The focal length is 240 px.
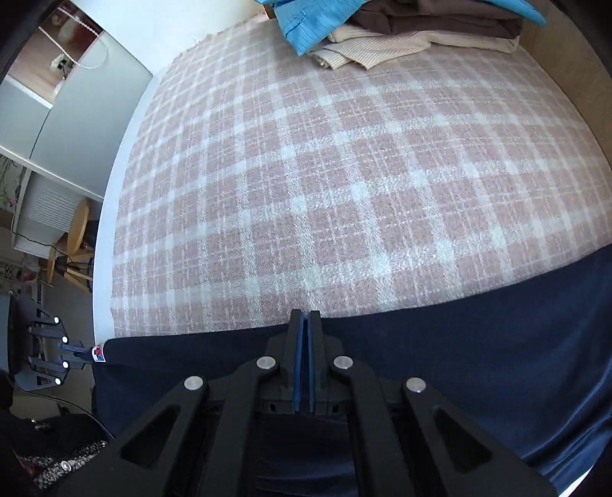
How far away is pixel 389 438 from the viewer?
0.144ft
